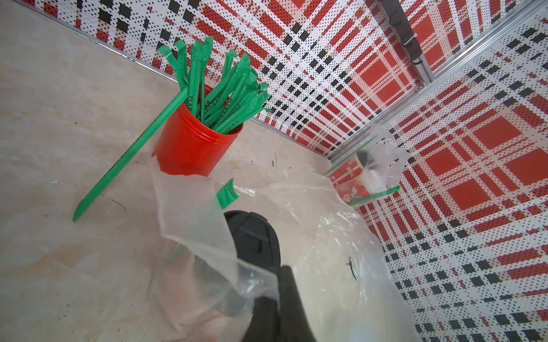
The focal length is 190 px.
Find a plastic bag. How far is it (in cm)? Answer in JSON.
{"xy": [370, 173], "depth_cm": 56.0}
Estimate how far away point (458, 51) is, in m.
0.631
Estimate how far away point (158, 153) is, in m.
0.328
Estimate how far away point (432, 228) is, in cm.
60.8
